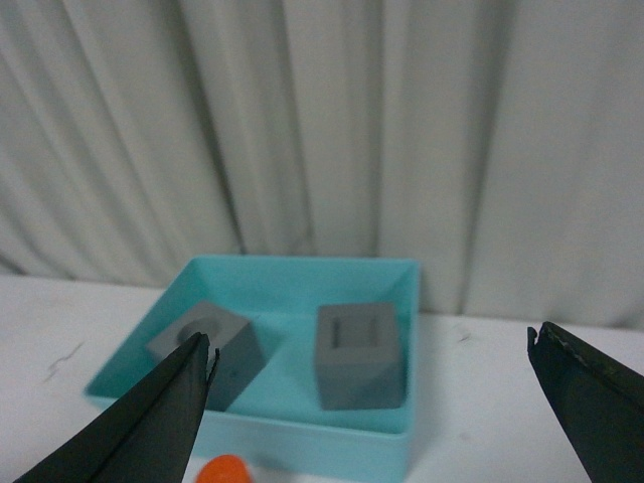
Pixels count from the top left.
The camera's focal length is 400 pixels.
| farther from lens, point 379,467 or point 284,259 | point 284,259 |
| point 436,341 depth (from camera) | 51.5 cm |
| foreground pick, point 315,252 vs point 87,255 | point 315,252 |
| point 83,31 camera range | 41.5 cm |
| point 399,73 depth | 36.4 cm |
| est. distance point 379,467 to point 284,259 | 27.4 cm |
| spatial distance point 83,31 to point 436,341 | 53.7 cm |
